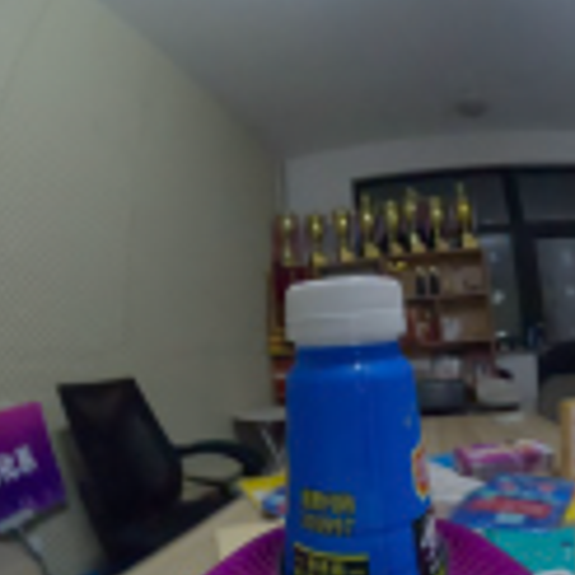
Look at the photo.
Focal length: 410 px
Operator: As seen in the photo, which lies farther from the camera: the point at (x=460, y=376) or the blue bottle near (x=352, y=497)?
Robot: The point at (x=460, y=376)
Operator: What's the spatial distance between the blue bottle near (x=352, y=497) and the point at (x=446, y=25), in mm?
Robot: 2791 mm
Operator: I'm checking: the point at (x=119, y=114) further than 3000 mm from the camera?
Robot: No
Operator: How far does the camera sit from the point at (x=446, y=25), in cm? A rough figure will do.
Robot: 205 cm
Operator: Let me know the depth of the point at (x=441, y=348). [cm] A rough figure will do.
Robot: 310 cm
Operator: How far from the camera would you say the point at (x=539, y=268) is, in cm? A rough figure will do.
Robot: 297 cm
